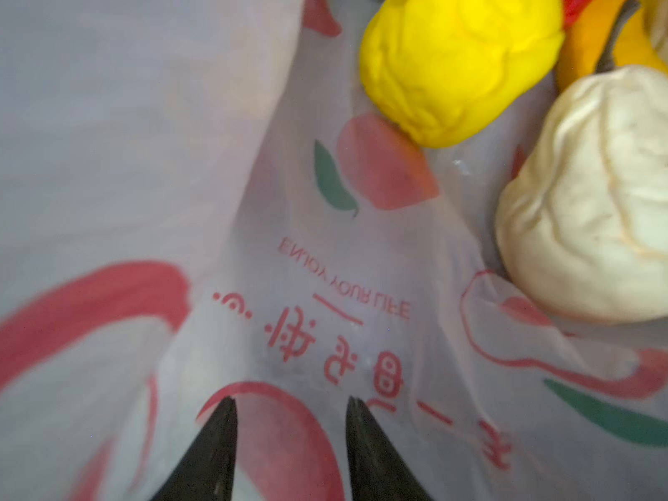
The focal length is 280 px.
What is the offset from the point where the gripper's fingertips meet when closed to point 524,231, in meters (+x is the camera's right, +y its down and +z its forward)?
(0.091, -0.058, 0.034)

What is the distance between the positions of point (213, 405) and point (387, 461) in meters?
0.069

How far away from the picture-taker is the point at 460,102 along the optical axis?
0.111 m

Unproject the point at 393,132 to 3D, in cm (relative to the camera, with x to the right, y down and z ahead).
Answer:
(2.8, -5.5, 14.4)

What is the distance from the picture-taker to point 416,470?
11.6 cm

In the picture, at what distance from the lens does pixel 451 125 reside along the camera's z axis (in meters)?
0.119

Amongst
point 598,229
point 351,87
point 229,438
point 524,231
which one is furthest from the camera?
point 351,87

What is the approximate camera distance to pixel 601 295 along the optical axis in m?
0.111

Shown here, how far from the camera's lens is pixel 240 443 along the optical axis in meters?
0.103

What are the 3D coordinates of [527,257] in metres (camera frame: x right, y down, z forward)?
(0.077, 0.003, 0.127)

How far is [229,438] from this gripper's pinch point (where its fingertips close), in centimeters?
2.1

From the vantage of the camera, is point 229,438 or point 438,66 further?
point 438,66

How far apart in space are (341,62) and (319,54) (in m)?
0.013

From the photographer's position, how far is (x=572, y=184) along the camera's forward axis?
0.361 feet

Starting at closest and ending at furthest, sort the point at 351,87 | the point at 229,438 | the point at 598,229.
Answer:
the point at 229,438, the point at 598,229, the point at 351,87

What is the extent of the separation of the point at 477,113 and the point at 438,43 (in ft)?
0.091

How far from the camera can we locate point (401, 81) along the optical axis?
0.375 feet

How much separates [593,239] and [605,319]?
0.032m

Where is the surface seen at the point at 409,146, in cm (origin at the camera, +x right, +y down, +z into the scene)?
(3.6, -4.8, 14.5)

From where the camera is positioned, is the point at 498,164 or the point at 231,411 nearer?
the point at 231,411

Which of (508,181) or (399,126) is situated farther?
(508,181)

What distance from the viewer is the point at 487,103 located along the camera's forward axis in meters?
0.111

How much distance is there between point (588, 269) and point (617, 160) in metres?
0.034

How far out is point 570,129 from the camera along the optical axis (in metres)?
0.114

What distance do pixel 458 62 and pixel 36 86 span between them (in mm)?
213
